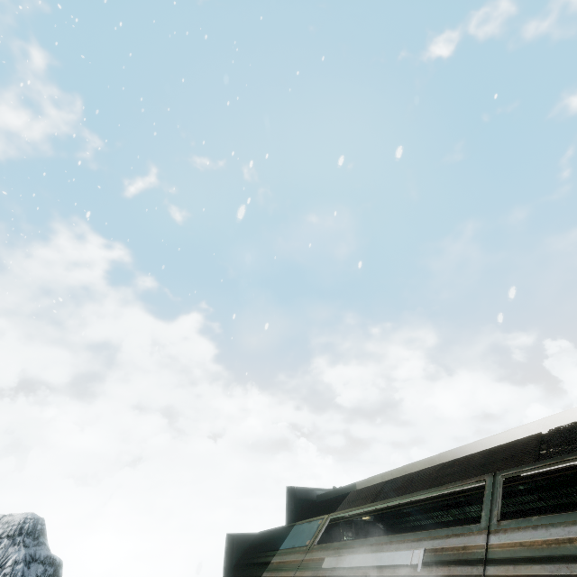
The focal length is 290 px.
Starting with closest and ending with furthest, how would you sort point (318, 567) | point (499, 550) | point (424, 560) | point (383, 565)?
1. point (499, 550)
2. point (424, 560)
3. point (383, 565)
4. point (318, 567)

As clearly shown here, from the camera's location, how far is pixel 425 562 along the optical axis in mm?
3135

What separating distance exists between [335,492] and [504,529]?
6.82m

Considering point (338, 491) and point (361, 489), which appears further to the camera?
point (338, 491)

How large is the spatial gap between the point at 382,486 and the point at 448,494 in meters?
2.73

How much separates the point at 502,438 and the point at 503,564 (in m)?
3.29

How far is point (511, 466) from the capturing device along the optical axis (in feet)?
14.0

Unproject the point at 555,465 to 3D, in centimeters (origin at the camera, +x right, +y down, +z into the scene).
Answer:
(274, 182, 296)

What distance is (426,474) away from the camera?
5758 millimetres

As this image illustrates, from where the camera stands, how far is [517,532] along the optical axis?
2.67m

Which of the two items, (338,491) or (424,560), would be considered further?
(338,491)

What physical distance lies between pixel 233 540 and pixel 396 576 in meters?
6.03

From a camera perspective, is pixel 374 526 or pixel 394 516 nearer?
pixel 394 516

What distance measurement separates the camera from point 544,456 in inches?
159

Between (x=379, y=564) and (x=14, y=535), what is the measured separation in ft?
40.1

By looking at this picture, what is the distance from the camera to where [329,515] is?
5.67 meters

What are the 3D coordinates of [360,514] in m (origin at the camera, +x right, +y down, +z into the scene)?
(1.42, 4.48, 5.73)

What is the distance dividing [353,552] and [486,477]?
2.22 m

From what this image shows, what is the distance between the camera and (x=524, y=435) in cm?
489

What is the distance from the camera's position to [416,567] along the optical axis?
3174 mm

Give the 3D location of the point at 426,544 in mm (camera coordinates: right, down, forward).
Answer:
(1590, 2947, 3314)

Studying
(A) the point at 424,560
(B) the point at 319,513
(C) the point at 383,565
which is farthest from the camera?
(B) the point at 319,513

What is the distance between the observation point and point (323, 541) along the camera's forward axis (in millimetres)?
8516
